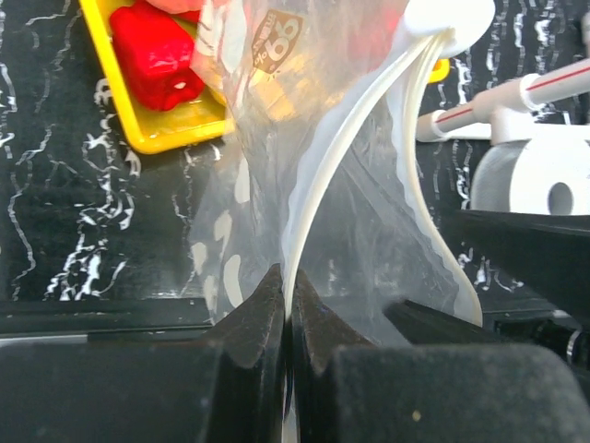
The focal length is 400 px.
The spot at pixel 541,228 lies at roughly 14 cm from the camera.
Seen from the camera, the spot at pixel 103,425 lies at a depth of 3 cm.
As far as I can tell, the spot at pixel 99,115 is 39 cm from the camera.
distance from the spot at pixel 541,228 to the spot at pixel 104,106 is roughly 39 cm
In this image, the depth of the spot at pixel 252,322 is roughly 9 cm.
Depth-wise, of the spot at pixel 542,119 and the spot at pixel 175,30, the nearer is the spot at pixel 175,30.
In camera coordinates, the spot at pixel 104,106 has a depth of 39 cm.
The Euclidean distance from the spot at pixel 175,30 to the spot at pixel 542,119 measures 57 cm.
